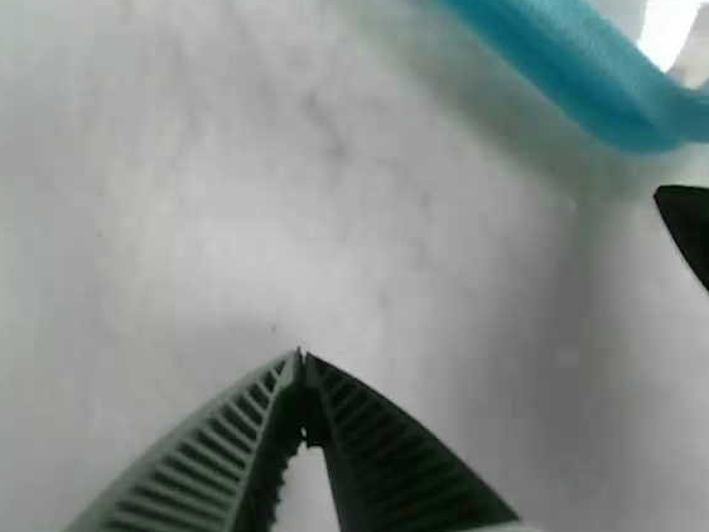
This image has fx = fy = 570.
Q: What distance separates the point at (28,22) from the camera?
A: 18.2 centimetres
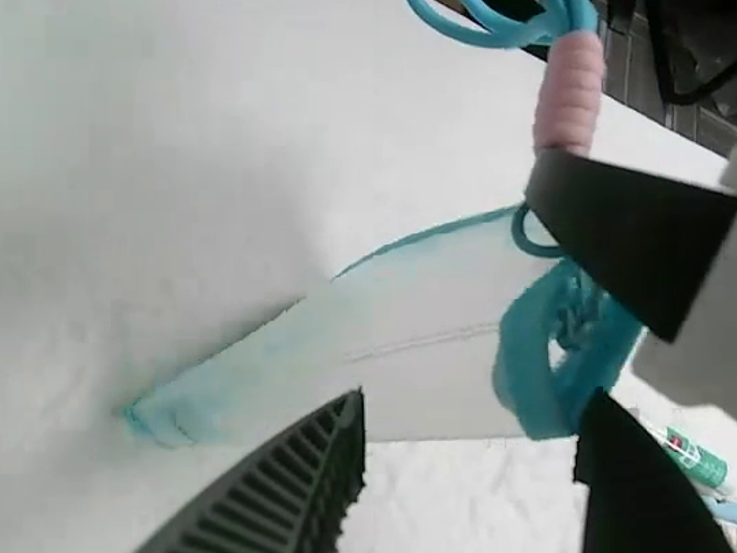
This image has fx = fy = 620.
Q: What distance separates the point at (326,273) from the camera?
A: 34.3 centimetres
